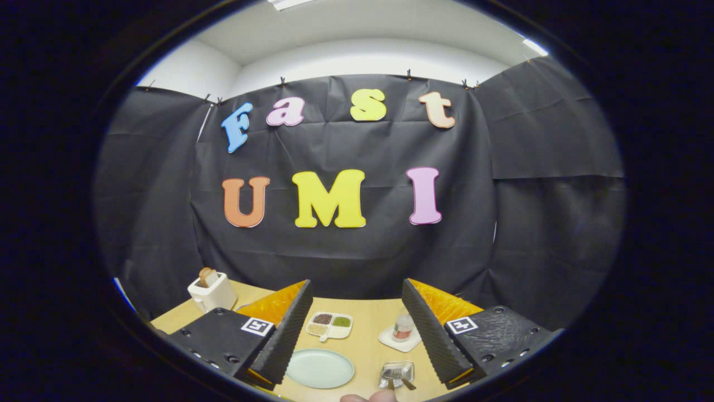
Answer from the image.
Quick one: depth of the small jar at (x=403, y=328) (mm)? Answer in JSON. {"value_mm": 368}
Point (x=276, y=230) closer than 400 mm to the lens? Answer in JSON. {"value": false}
For the log: distance between point (x=471, y=162) and the small jar at (x=403, y=328) (mm)? Answer in JSON. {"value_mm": 863}
what depth is point (x=234, y=188) at
In mm, please. Answer in JSON. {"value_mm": 765}
What's the distance from my viewpoint to point (x=435, y=148) (mm)? Answer in JSON. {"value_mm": 775}
Camera-to-point (x=367, y=101) range (mm)? Answer in JSON. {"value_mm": 781}
How far back from the lens is point (x=387, y=85) (mm)? Answer in JSON. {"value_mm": 779}
